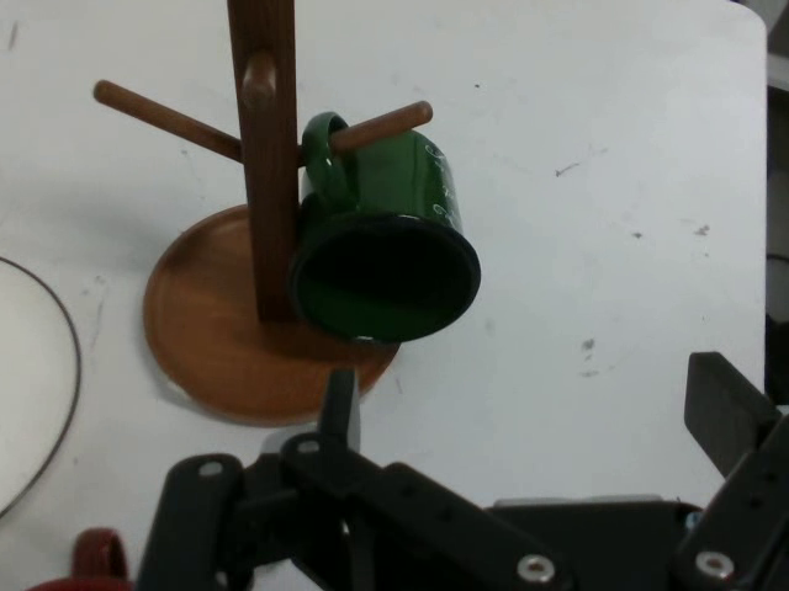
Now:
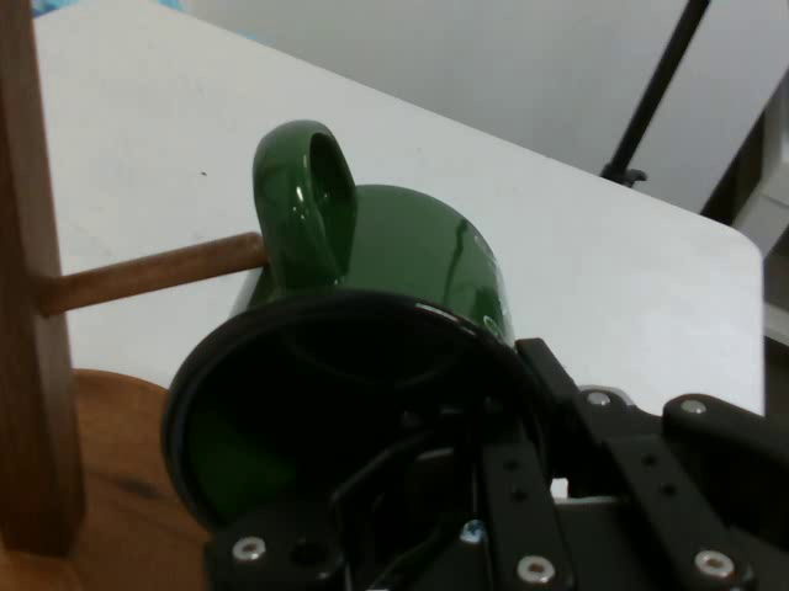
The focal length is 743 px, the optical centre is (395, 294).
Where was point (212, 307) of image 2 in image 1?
hidden
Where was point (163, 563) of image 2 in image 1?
hidden
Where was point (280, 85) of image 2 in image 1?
out of view
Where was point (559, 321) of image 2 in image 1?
[597, 116]
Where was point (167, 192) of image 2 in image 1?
hidden
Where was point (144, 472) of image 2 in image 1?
hidden
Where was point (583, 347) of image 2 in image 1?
[619, 135]
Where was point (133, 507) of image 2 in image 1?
hidden
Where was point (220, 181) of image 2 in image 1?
[304, 32]
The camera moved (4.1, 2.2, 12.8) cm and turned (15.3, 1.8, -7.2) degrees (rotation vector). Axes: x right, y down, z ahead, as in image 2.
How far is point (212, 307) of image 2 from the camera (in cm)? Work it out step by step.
In image 1: hidden, so can't triangulate
Estimated depth: about 40.2 cm
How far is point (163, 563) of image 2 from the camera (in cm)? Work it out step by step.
In image 1: hidden, so can't triangulate
Estimated depth: about 27.5 cm
